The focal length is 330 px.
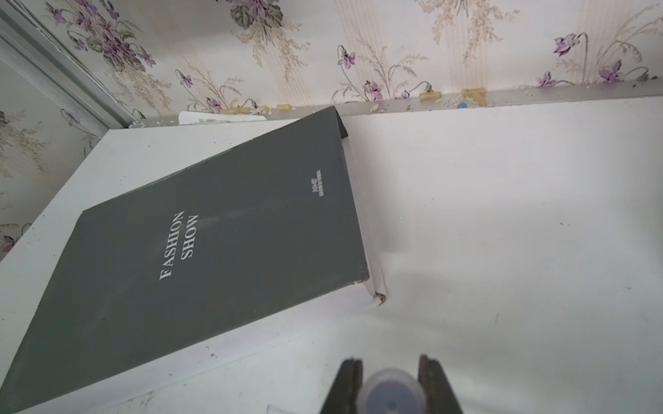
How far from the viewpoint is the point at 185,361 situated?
250mm

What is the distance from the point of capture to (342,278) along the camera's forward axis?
212 millimetres

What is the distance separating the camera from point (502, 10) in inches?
10.53

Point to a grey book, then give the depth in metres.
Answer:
(178, 246), 0.288 metres

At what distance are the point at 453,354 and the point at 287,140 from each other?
0.696ft

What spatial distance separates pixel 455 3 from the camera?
27.8cm

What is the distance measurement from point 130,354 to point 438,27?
0.346 m

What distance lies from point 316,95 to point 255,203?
0.623 ft

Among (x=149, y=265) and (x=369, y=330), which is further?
(x=149, y=265)

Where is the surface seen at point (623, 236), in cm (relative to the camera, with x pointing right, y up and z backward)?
(19.2, -1.9, -19.2)

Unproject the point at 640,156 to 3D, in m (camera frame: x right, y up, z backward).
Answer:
(0.229, 0.035, -0.212)

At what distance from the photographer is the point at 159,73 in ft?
1.577

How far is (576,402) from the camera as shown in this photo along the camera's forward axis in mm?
165

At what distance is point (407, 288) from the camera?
235 millimetres

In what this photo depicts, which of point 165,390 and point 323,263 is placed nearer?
point 323,263

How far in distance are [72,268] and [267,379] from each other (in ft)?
0.660

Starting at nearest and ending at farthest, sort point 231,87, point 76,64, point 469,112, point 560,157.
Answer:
1. point 560,157
2. point 469,112
3. point 231,87
4. point 76,64

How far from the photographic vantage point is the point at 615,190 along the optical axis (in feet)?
0.684
